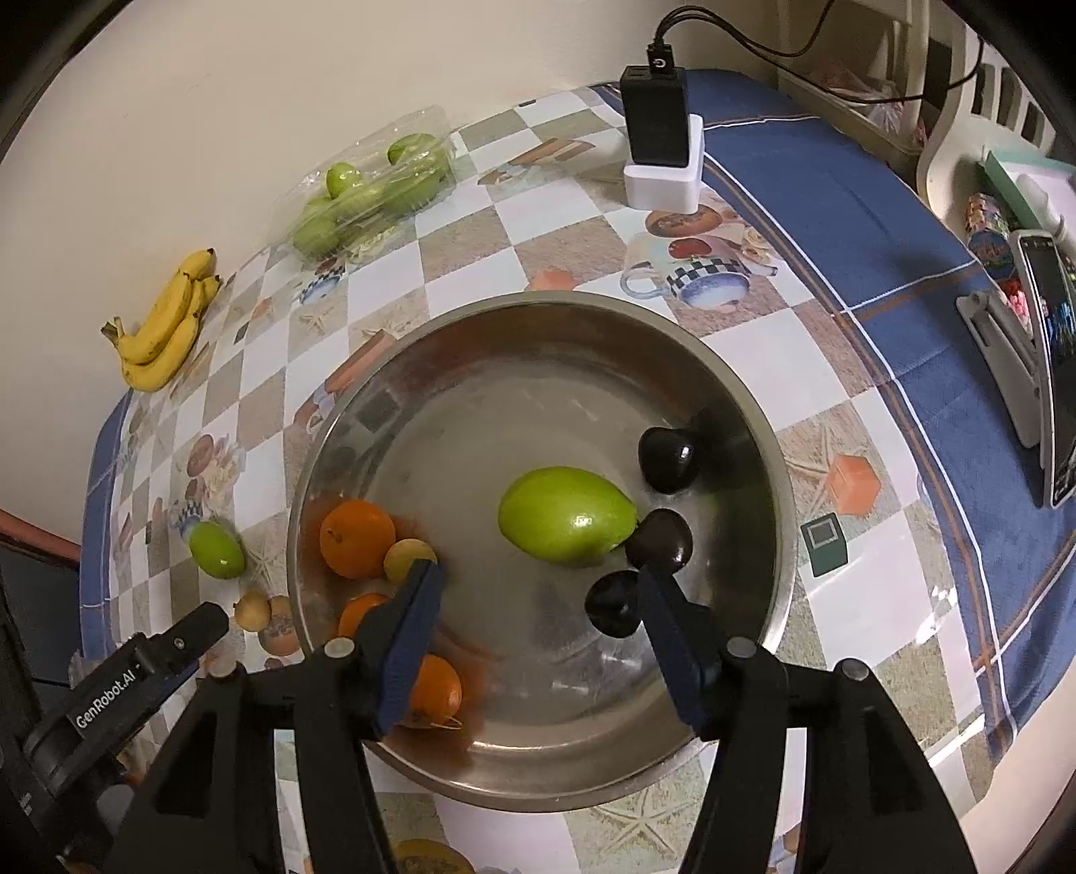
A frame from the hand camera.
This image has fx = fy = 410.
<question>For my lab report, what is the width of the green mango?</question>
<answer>37 millimetres</answer>
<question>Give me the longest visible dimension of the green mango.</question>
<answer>56 millimetres</answer>
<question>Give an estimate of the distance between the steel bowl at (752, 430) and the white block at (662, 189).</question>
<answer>179 millimetres</answer>
